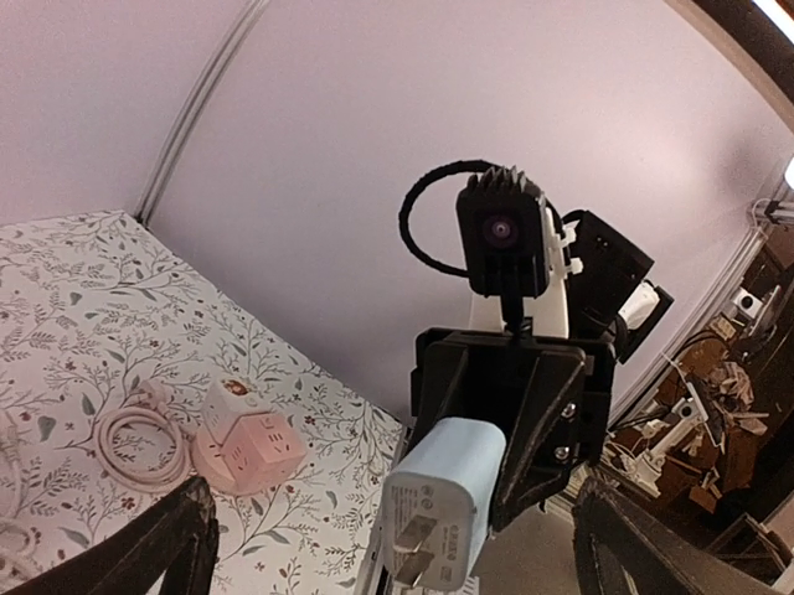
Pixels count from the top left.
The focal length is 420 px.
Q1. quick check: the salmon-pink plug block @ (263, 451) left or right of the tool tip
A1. left

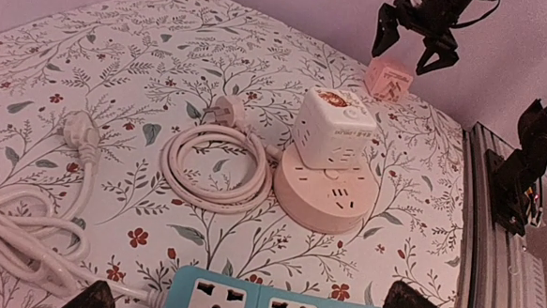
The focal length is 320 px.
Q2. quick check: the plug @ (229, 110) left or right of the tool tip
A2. left

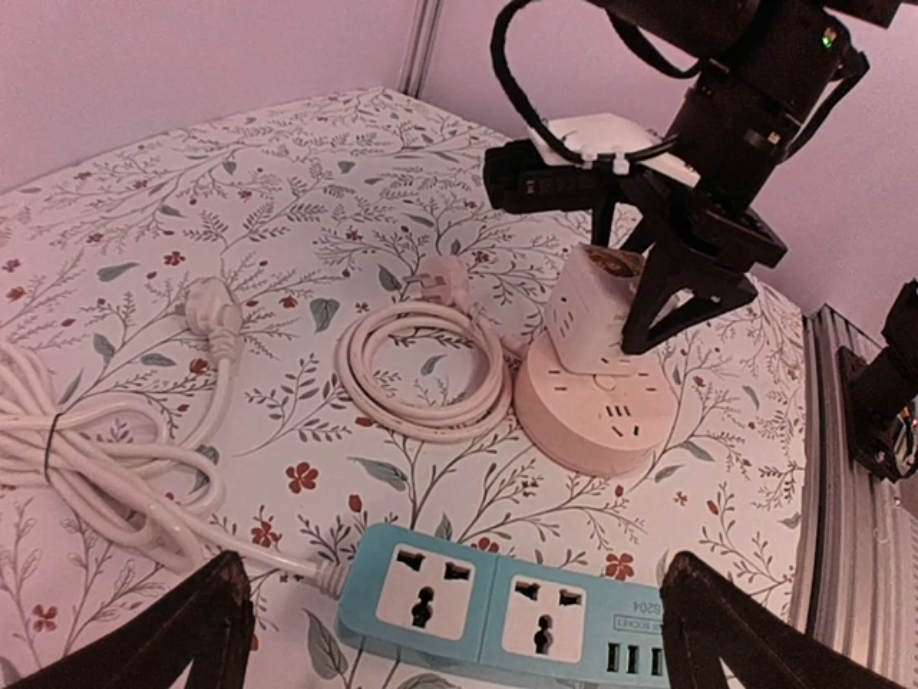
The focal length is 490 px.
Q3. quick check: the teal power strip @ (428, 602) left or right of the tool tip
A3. left

